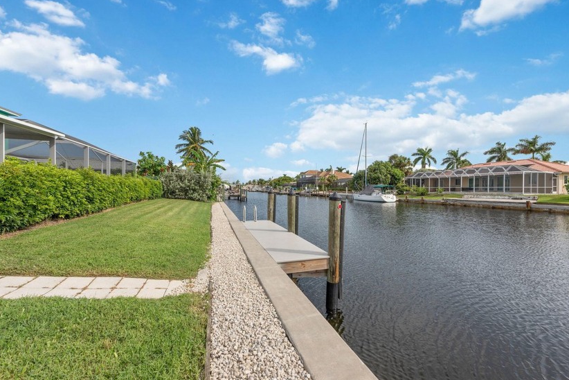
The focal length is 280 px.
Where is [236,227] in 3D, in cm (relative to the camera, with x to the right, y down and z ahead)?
(-211, 164, 1207)

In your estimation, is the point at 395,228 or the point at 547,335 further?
the point at 395,228

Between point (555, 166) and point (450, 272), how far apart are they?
45335 millimetres

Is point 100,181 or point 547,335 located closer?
point 547,335

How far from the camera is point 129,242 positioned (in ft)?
24.6

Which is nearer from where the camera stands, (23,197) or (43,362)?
(43,362)

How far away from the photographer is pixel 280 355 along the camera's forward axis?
3032mm

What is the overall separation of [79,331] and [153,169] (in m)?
37.9

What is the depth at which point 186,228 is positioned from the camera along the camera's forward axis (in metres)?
10.8

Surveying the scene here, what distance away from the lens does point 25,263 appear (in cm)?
541

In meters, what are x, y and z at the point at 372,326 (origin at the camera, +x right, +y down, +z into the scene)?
(1.88, 2.94, 5.88)

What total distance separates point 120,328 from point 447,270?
32.9 feet

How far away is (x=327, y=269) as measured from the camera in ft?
23.1

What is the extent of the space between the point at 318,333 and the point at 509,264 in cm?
1065

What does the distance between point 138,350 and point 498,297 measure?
28.6 ft

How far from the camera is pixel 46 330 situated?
3207 millimetres

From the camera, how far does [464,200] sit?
3378 centimetres

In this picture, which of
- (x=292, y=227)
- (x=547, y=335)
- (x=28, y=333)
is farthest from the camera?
(x=292, y=227)

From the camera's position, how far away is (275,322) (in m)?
3.76

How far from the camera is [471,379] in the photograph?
4.40 meters

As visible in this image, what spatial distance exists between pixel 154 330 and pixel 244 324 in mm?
1112

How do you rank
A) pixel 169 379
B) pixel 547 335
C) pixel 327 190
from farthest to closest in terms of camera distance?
pixel 327 190 > pixel 547 335 > pixel 169 379

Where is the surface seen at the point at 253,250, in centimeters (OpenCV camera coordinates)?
(-89, 172, 778)
